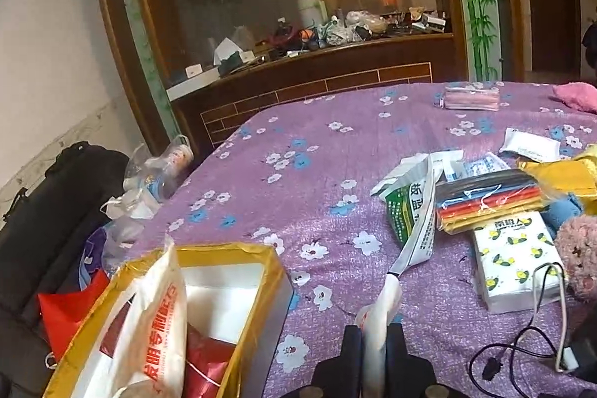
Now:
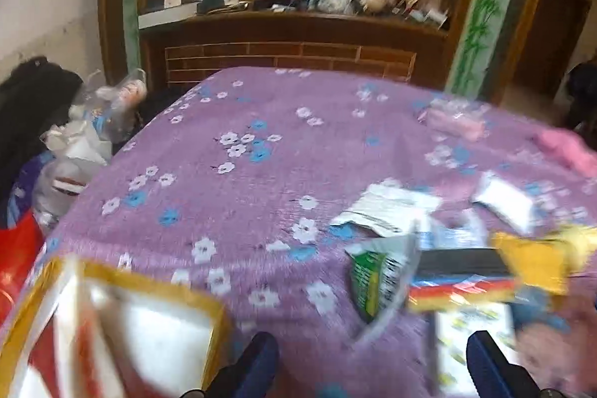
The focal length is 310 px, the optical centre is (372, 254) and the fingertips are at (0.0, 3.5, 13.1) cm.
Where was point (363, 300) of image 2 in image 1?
[401, 233]
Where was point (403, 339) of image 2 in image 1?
[448, 264]
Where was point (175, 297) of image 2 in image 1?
[232, 254]
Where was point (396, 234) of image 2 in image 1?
[416, 167]
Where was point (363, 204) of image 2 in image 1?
[396, 171]
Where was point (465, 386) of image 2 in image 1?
[511, 284]
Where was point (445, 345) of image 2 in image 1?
[485, 254]
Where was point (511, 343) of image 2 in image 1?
[550, 240]
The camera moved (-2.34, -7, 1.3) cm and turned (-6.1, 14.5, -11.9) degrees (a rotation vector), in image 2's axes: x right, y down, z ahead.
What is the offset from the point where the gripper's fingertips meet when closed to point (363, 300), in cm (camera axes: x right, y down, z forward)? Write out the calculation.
In image 1: (401, 233)
Lens distortion: small
Without the rotation = (401, 233) rotated by (6.1, -14.5, 11.9) degrees = (330, 198)
Disparity in y = 198 - 300 = -102 px
Pixels from centre = 198 - 254 = -56 px
Depth = (focal length × move down - pixels from centre × move ahead) / disparity = (310 × (-7) - (-56) × 1.3) / (-102) = (-2170 - (-72.8)) / (-102) = -2097.2 / (-102) = 20.6 cm
Right of the camera = (x - centre x) × depth / focal length = (363 - 372) × 20.6 / 310 = -0.6 cm
Down from the camera = (y - centre y) × depth / focal length = (300 - 254) × 20.6 / 310 = 3.1 cm
Offset = (right, down, depth) - fingertips = (-0.6, 3.1, 20.6) - (0.0, 3.5, 13.1) = (-0.6, -0.4, 7.5) cm
Between the fingers? no
